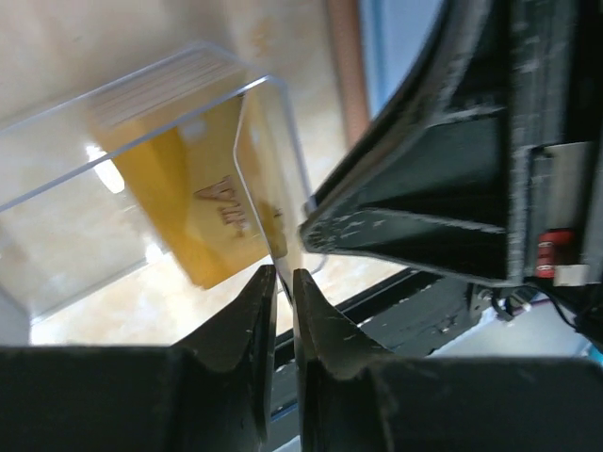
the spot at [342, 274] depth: 30.7 cm
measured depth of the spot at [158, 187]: 14.8 cm
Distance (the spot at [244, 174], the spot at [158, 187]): 3.3 cm
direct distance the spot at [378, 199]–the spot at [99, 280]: 15.1 cm
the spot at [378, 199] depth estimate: 14.3 cm
